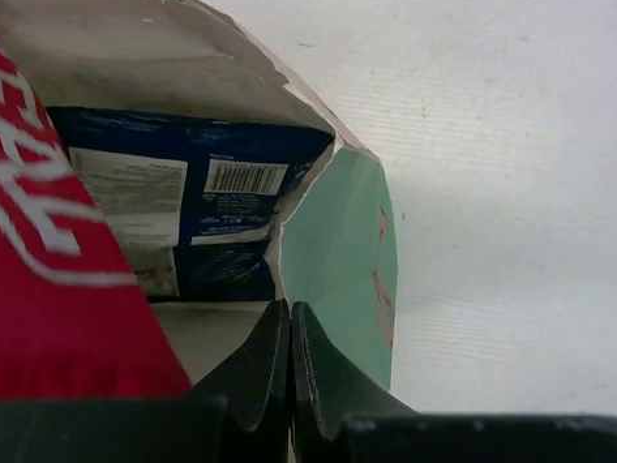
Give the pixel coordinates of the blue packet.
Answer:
(195, 198)

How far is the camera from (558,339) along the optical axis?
1.190 ft

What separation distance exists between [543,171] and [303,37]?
0.633ft

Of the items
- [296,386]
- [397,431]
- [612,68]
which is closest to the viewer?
[397,431]

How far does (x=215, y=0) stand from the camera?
0.377 metres

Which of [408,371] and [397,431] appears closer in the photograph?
[397,431]

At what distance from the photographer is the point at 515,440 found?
1.25 inches

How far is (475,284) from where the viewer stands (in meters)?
0.367

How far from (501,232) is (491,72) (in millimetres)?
111

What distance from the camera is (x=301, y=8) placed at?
371mm

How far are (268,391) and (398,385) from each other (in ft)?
1.041

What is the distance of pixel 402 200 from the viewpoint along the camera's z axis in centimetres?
37.0

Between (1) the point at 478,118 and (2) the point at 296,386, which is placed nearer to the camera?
(2) the point at 296,386

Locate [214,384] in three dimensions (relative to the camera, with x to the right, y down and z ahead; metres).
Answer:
(-0.016, 0.025, 0.084)

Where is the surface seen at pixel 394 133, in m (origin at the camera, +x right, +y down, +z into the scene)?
(0.061, -0.069, 0.368)

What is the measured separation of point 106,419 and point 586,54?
400mm

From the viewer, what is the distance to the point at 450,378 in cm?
37.2

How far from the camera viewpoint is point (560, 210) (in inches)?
14.11
